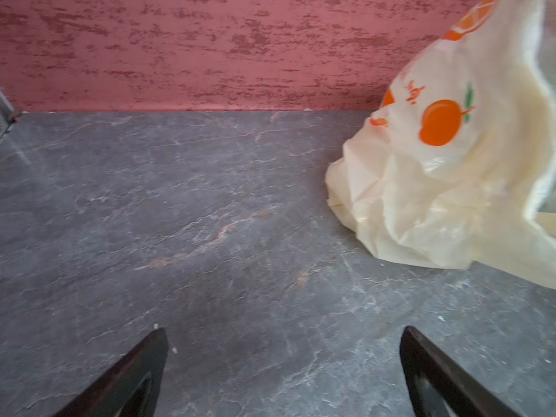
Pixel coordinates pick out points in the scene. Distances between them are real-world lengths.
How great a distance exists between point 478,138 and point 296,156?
26.4 centimetres

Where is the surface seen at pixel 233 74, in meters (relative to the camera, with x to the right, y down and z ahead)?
(-0.086, -0.243, 0.456)

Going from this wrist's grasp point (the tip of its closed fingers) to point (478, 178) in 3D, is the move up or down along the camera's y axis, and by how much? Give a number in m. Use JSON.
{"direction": "up", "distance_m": 0.071}

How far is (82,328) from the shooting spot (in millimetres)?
224

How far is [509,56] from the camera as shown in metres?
0.156

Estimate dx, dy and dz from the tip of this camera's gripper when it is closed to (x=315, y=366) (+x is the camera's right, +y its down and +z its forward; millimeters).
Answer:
(34, 91, 129)

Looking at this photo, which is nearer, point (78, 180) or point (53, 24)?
point (78, 180)

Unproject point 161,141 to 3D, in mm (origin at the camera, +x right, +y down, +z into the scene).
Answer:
(-195, -105, 397)

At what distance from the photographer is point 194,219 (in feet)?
1.014

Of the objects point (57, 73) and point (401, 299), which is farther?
point (57, 73)

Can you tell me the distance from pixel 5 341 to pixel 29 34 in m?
0.404

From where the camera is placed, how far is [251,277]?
27.0 centimetres

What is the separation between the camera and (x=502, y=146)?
0.158m

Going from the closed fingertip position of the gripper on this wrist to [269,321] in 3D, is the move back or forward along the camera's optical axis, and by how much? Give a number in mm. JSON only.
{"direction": "forward", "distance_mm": 149}

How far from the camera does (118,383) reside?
2.74 inches

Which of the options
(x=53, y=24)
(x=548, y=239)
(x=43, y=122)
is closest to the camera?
(x=548, y=239)

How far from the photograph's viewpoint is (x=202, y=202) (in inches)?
12.95

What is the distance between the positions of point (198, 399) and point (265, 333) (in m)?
0.074

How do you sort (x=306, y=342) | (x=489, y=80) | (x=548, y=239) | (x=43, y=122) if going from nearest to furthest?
(x=548, y=239) < (x=489, y=80) < (x=306, y=342) < (x=43, y=122)

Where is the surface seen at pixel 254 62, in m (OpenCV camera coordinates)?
(-0.045, -0.260, 0.446)

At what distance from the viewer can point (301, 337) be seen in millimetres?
238

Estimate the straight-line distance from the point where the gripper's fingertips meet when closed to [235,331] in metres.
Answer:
0.161

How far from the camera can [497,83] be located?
16.4 centimetres

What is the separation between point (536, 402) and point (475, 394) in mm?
288

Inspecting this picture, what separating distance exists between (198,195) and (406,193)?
26.1 cm

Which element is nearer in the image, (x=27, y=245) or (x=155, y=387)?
(x=155, y=387)

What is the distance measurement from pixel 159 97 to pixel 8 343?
1.316 ft
